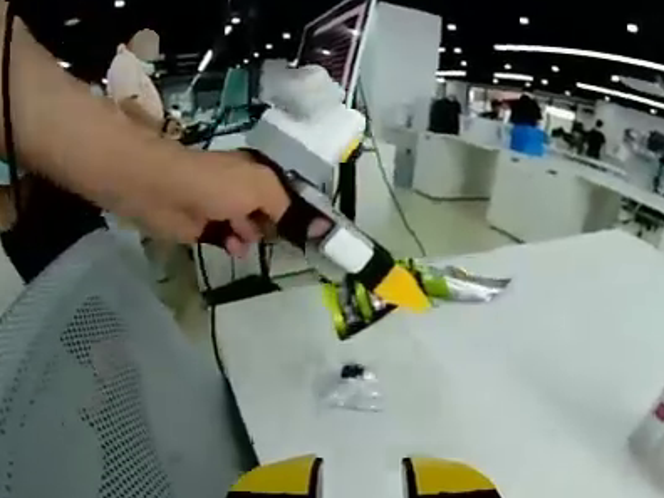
Figure out whether pixel x=478, y=200 or pixel x=451, y=32 is nearer the camera.
Answer: pixel x=478, y=200
depth of pixel x=597, y=104 relative to pixel x=493, y=307, how much more
Answer in metres.
Answer: approx. 3.76 meters
Is pixel x=180, y=208 or is pixel x=383, y=14 the farther one from the camera?
Answer: pixel x=383, y=14
what is distance of pixel x=436, y=19 to the camera
Answer in metres.
Answer: approx. 4.01 meters
